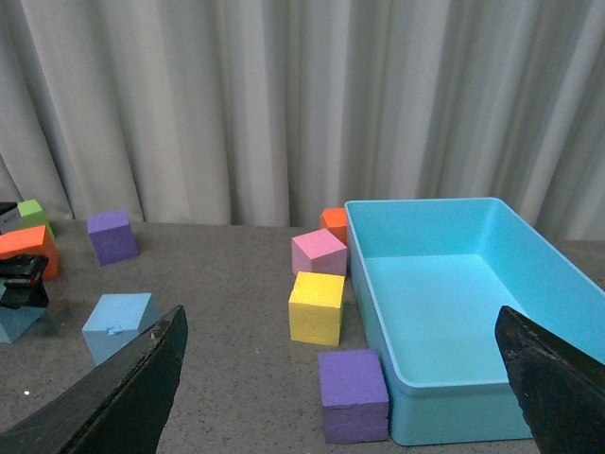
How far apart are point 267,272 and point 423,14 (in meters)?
0.439

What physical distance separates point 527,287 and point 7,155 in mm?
844

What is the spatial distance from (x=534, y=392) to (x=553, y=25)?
0.655m

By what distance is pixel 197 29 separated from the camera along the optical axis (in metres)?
0.550

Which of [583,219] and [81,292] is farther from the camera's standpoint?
[583,219]

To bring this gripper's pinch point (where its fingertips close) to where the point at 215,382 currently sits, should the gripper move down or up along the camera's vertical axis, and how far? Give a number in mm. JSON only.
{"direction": "down", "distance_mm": 142}

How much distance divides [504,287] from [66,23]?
28.78 inches

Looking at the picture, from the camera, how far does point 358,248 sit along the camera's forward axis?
454 mm

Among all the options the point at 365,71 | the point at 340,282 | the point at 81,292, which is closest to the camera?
the point at 340,282

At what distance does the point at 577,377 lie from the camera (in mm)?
73

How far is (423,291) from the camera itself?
533 mm

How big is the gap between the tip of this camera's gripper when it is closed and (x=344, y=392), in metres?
0.260

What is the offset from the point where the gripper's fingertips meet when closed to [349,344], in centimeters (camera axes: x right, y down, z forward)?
(4.8, 11.4, 35.3)

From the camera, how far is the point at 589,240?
25.69 inches

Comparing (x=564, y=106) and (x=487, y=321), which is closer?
(x=487, y=321)

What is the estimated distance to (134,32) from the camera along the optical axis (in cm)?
56.1

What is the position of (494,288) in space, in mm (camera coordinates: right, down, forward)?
(275, 82, 537)

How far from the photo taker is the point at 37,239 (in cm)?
55.1

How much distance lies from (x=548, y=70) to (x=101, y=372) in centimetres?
71.6

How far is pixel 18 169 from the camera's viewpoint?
65.8cm

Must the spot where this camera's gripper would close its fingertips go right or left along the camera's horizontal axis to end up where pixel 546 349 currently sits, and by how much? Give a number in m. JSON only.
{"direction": "right", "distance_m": 0.045}

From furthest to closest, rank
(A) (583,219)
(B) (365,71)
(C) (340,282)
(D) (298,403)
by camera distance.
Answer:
(A) (583,219), (B) (365,71), (C) (340,282), (D) (298,403)

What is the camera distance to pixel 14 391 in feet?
1.322

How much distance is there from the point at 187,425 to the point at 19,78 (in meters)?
0.599

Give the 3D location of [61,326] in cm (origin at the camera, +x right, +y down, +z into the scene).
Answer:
(-31.3, 12.3, 48.4)

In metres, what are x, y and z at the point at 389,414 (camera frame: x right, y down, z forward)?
(0.079, 0.166, 0.338)
